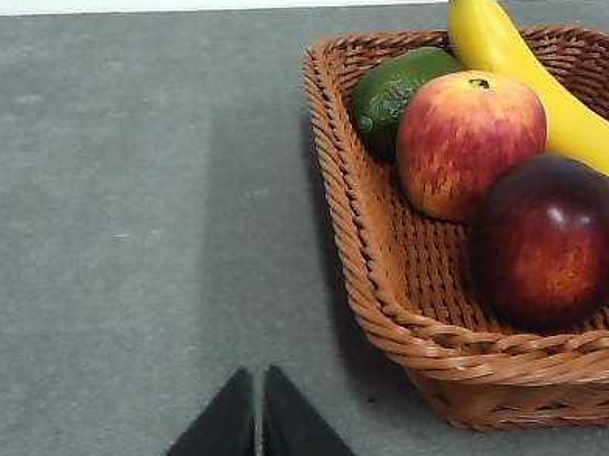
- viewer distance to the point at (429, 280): 32 centimetres.
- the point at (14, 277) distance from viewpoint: 34 centimetres.
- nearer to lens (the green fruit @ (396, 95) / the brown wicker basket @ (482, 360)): The brown wicker basket.
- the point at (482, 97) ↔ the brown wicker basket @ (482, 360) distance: 16 centimetres.
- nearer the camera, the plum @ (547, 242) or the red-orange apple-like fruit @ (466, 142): The plum.
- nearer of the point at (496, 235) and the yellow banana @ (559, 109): The point at (496, 235).
